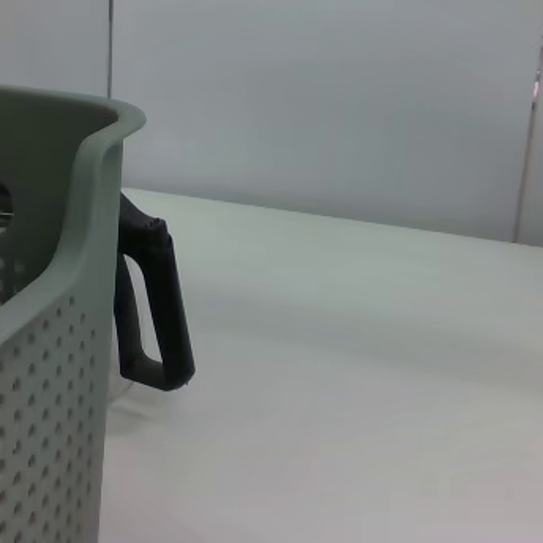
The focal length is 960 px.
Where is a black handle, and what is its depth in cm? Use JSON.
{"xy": [144, 239], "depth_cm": 48.7}
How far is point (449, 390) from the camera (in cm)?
57.4
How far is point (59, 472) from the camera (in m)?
0.321
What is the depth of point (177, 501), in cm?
45.3
